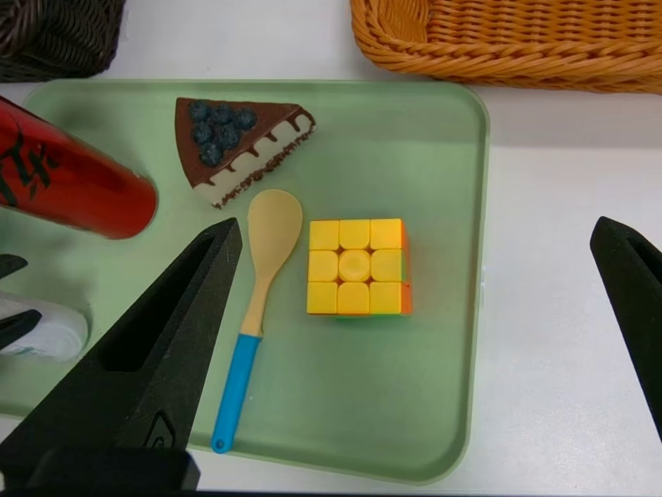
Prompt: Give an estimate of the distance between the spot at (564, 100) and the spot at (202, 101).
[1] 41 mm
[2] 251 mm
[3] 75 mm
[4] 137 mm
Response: 2

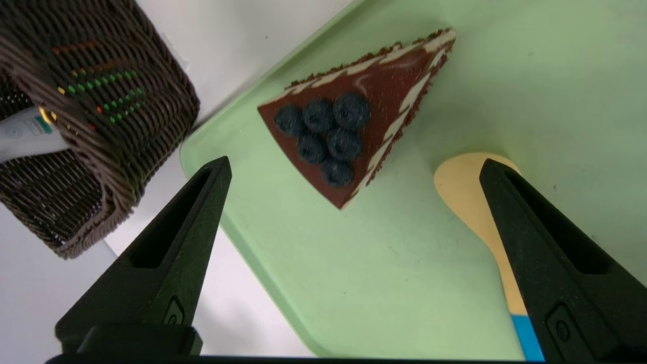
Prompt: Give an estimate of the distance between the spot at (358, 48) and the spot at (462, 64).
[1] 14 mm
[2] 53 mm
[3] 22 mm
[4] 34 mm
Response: 2

